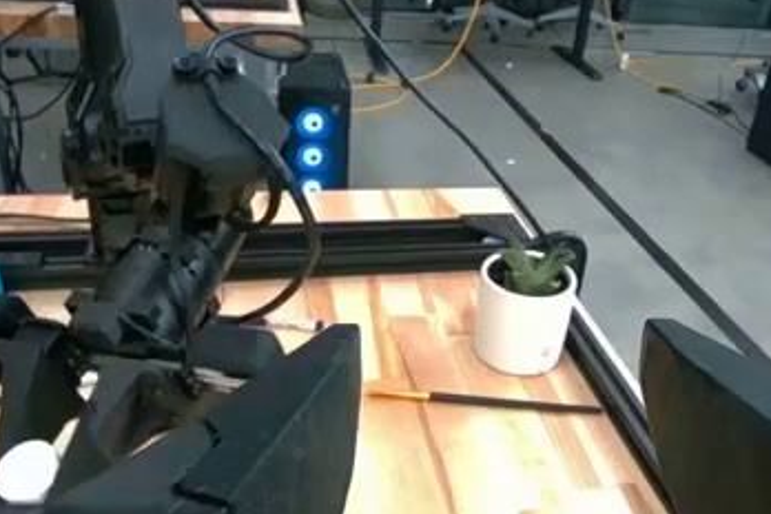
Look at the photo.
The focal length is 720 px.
Seen from the gripper's frame, the fingertips reach the white cap at column 25, row 468 by moving 20.3 cm to the left, 15.6 cm down and 16.9 cm forward.
